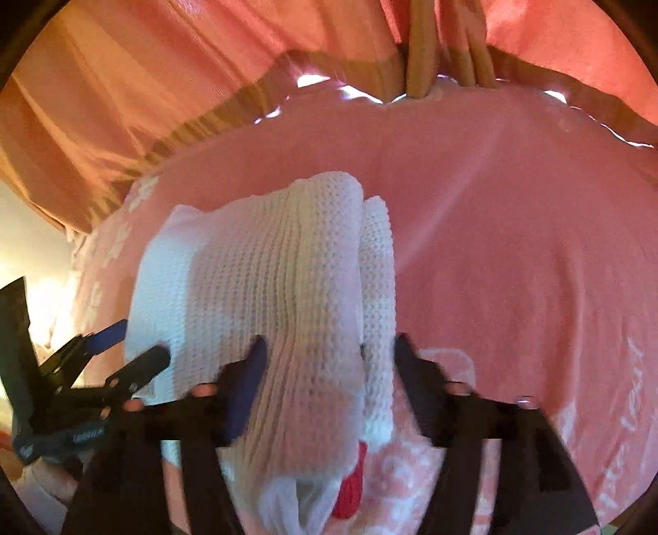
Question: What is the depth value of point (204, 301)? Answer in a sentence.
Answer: Point (204, 301) sits 15.3cm from the camera.

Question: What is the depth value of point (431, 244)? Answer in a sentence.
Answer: Point (431, 244) sits 20.2cm from the camera.

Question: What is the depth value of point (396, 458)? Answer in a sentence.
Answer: Point (396, 458) sits 14.1cm from the camera.

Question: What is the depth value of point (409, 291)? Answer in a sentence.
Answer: Point (409, 291) sits 19.1cm from the camera.

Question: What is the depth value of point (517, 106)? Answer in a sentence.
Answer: Point (517, 106) sits 23.0cm from the camera.

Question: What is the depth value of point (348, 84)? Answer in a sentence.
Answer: Point (348, 84) sits 32.9cm from the camera.

